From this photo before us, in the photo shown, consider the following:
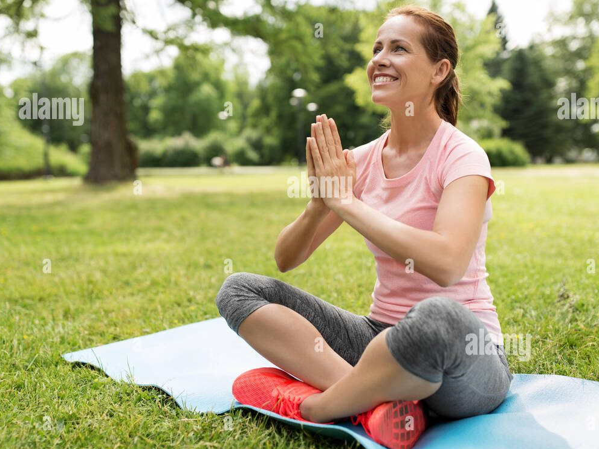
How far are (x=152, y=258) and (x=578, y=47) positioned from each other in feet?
158

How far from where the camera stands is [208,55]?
47.7ft

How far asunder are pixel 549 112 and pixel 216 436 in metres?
44.1

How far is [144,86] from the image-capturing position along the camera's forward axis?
17.5 metres

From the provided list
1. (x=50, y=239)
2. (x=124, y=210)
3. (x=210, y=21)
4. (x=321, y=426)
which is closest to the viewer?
(x=321, y=426)

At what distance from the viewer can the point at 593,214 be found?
8.84m

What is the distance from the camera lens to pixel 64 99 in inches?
360

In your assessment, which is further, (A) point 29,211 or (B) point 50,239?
(A) point 29,211

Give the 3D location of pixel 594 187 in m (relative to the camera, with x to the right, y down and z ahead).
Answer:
(7.43, -0.94, 14.32)

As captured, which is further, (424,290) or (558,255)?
(558,255)

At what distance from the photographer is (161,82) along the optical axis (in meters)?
17.0

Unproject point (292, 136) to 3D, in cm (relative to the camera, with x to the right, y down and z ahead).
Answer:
(-55, -673, 4436)

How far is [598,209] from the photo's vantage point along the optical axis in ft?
30.9

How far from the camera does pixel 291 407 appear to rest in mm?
2237

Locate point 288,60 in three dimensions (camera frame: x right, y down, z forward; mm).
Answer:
(-242, -3669, 12927)

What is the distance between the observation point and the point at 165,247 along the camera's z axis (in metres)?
6.70

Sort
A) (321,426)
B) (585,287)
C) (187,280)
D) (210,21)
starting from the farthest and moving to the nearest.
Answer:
(210,21), (187,280), (585,287), (321,426)

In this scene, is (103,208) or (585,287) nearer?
(585,287)

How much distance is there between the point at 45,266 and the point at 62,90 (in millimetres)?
53256

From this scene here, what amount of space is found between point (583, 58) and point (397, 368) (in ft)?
167

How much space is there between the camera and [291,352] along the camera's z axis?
90.1 inches

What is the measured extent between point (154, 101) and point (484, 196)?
184 feet

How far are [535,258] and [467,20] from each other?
22513 millimetres
